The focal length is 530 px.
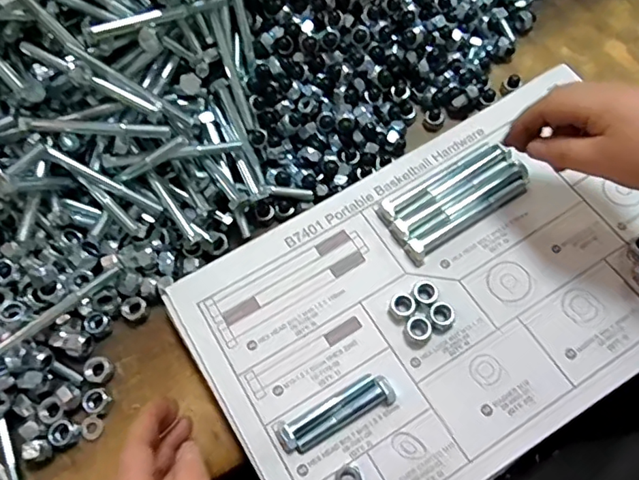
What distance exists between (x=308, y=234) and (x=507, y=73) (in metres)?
0.243

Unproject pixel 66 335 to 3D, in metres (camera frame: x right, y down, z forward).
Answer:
(-0.187, 0.070, 0.391)

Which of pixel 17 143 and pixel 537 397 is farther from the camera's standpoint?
pixel 17 143

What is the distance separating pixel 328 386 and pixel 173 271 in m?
0.152

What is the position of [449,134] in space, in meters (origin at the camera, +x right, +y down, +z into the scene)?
(0.108, -0.088, 0.442)

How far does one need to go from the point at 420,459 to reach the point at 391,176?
0.211m

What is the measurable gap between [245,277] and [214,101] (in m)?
0.155

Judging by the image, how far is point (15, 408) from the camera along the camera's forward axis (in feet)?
1.236

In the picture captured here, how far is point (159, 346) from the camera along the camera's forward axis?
398mm

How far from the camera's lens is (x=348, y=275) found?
0.394m

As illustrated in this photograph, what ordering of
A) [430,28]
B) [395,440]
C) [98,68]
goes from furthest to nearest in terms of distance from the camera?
1. [430,28]
2. [98,68]
3. [395,440]

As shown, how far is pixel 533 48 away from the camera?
492mm

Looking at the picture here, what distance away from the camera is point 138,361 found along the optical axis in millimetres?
395

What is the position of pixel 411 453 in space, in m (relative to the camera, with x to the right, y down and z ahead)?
(0.059, 0.137, 0.342)

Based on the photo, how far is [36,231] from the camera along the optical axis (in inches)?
15.60

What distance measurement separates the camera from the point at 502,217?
0.407 metres

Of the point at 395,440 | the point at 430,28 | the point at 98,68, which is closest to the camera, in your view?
the point at 395,440

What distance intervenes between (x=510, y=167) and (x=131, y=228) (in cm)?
29.5

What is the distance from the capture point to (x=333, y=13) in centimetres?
43.5

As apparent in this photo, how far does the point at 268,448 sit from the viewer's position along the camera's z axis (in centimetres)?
34.5

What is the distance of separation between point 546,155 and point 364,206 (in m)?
0.137

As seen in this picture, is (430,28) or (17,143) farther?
(430,28)

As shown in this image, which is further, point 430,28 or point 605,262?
point 430,28
